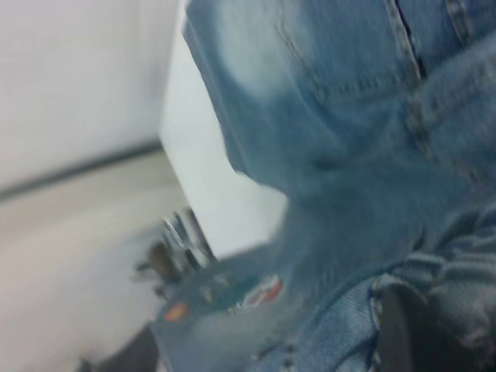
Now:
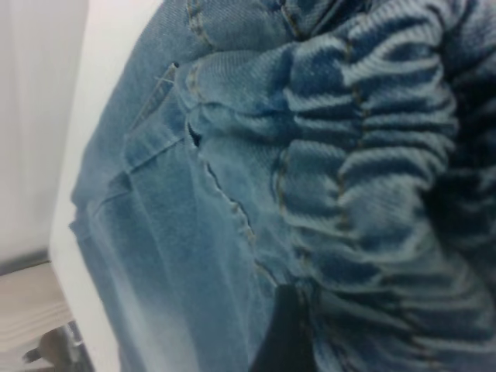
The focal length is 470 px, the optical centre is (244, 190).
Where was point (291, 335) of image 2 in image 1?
on the gripper
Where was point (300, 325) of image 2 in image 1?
on the gripper
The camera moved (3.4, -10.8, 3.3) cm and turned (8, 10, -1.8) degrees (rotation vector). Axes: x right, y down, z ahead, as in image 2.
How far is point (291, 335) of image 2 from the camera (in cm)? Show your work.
Same point in image 1: it moves with the camera, so can't triangulate
Depth ≈ 9.9 cm
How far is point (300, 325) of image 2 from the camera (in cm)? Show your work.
Same point in image 1: it moves with the camera, so can't triangulate
Depth ≈ 10.3 cm
